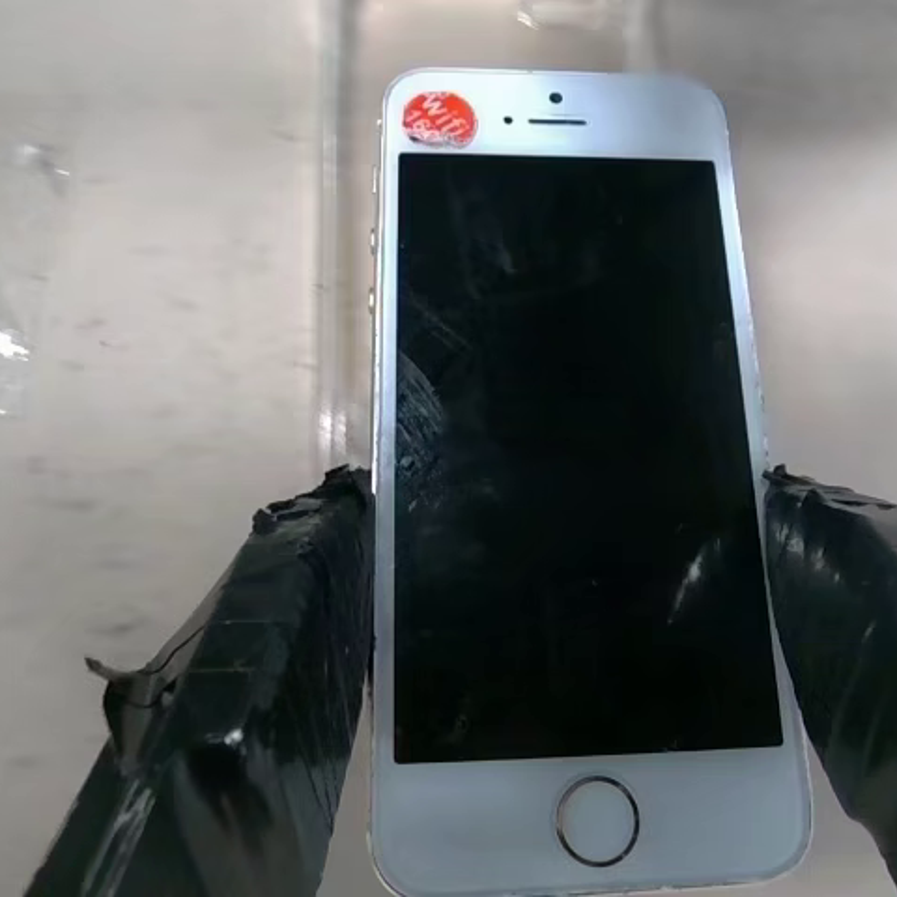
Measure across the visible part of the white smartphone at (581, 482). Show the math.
Real size ≈ 5.3 cm
Edges: (374, 482), (761, 482)
Apparent size = 761 - 374 = 387 px
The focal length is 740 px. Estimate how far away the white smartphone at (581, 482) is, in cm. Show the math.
Depth = focal length · real size / apparent size = 740 · 5.3 / 387 = 10.1 cm
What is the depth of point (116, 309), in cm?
11.5
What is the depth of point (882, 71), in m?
0.135
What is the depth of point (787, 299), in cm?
12.2
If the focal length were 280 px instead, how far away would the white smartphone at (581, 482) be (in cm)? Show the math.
Depth = focal length · real size / apparent size = 280 · 5.3 / 387 = 3.8 cm
